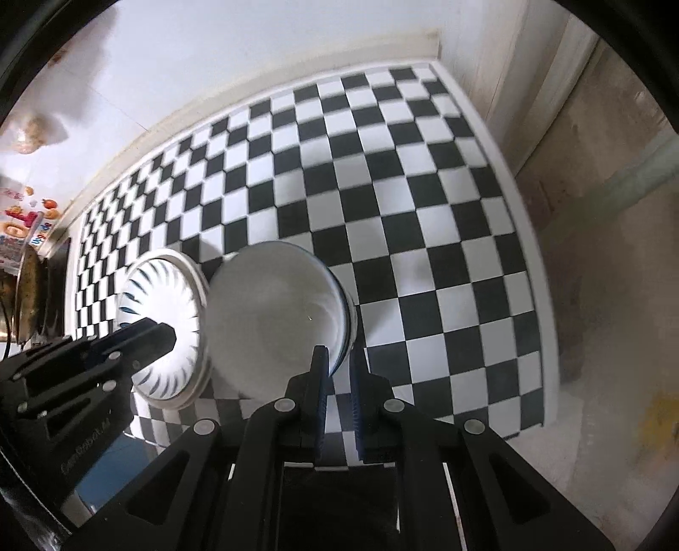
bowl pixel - column 272, row 318
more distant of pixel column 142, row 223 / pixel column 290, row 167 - pixel column 142, row 223
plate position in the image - column 174, row 302
